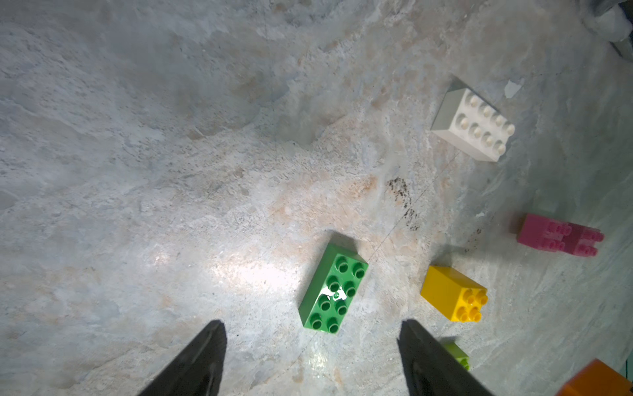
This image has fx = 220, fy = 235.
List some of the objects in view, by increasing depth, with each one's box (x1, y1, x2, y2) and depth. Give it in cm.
1. white toy brick: [431, 88, 515, 162]; 17.0 cm
2. green toy brick: [299, 243, 368, 334]; 17.2 cm
3. yellow toy brick: [420, 266, 488, 322]; 19.5 cm
4. dark pink toy brick: [518, 214, 572, 252]; 22.8 cm
5. green toy brick: [442, 342, 470, 371]; 24.8 cm

